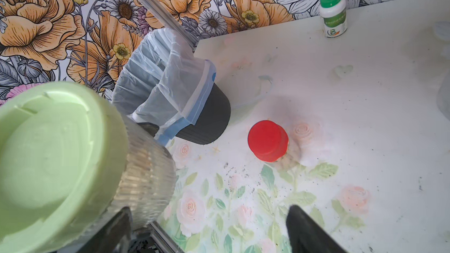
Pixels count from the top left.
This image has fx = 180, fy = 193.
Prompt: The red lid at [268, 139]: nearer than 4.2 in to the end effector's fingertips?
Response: No.

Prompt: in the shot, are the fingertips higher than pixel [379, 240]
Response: Yes.

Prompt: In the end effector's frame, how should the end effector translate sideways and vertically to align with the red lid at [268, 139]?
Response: Right by 4.1 in and down by 3.9 in.

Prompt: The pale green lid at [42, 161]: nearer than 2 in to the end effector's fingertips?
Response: No.

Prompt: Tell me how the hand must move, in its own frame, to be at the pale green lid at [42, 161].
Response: Left by 3.4 in, up by 1.0 in and forward by 0.3 in.

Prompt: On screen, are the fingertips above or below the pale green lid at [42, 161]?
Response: Below.

